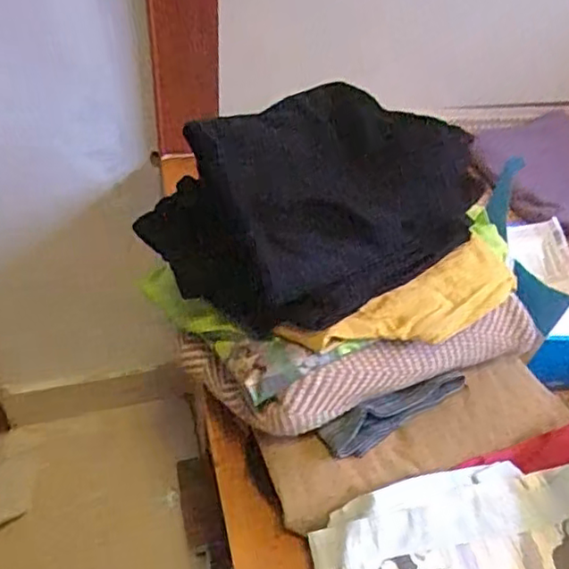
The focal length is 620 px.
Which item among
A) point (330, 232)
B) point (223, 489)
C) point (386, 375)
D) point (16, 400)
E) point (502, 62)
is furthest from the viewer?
point (16, 400)

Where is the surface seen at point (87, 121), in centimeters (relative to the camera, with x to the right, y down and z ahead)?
(-29.9, -24.8, 95.6)

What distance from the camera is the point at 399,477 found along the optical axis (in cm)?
58.2

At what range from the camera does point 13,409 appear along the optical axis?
135.2cm

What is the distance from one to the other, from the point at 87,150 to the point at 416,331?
700 millimetres

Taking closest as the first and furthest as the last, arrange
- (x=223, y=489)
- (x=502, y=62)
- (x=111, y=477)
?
(x=223, y=489), (x=502, y=62), (x=111, y=477)

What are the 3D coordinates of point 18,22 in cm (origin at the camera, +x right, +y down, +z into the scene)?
(-30.5, -30.0, 72.7)

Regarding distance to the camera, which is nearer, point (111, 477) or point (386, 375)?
point (386, 375)

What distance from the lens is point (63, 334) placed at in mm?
1291

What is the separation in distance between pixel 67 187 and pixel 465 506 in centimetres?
86.8

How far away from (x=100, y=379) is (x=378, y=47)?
0.889 m

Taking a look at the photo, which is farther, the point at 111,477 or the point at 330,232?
the point at 111,477

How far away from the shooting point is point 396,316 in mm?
550

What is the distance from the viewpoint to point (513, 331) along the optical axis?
615mm

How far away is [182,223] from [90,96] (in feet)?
1.244

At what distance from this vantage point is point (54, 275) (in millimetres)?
1201

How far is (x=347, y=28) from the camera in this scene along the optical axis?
108.3cm

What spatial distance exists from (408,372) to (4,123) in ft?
2.471

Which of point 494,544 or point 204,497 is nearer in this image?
point 494,544

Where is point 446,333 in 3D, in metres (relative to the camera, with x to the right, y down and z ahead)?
(0.147, 0.045, 0.557)

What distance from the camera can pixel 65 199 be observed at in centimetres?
109.4

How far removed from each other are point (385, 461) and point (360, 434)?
0.035m

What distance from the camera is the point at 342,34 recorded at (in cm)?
111.7
